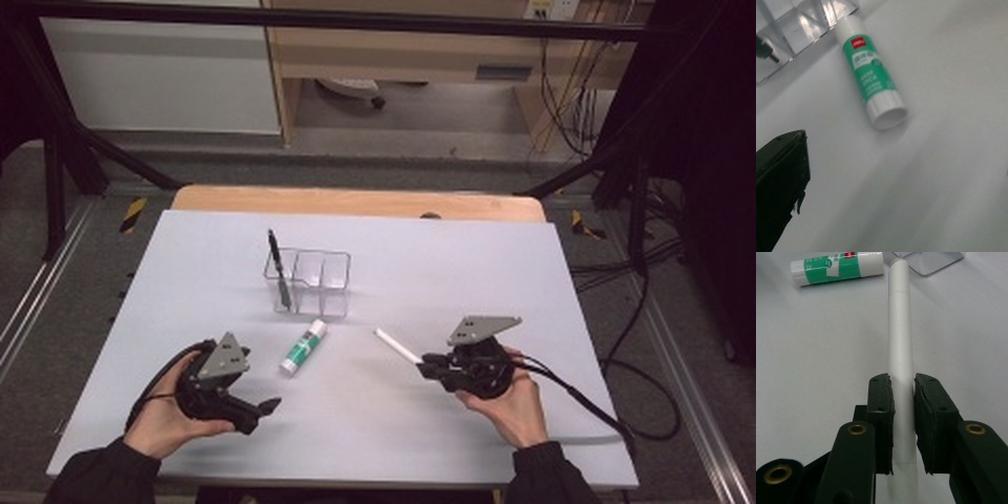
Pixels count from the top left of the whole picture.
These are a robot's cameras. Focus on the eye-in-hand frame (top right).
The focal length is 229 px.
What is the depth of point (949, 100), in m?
0.168
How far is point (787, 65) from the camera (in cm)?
19.7
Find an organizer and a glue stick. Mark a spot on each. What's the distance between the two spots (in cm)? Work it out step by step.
Organizer: at (782, 36), depth ≈ 20.6 cm
Glue stick: at (876, 74), depth ≈ 15.3 cm
Gap in the image plane ≈ 9.9 cm
Depth gap = 20.6 - 15.3 = 5.3 cm
Straight-line distance = √(gap in the image plane² + depth gap²) = √(9.9² + 5.3²) = 11.2 cm
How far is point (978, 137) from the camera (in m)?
0.153
